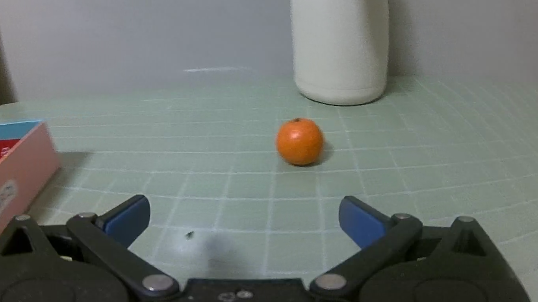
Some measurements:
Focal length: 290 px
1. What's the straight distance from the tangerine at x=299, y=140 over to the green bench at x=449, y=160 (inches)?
That's roughly 5.8 inches.
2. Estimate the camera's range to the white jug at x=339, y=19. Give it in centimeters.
The depth is 29.6 centimeters.
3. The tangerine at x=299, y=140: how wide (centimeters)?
Somewhere near 4.1 centimeters.
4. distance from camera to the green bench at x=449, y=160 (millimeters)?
It's about 224 millimeters away.
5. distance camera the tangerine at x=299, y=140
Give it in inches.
Estimated at 9.3 inches.
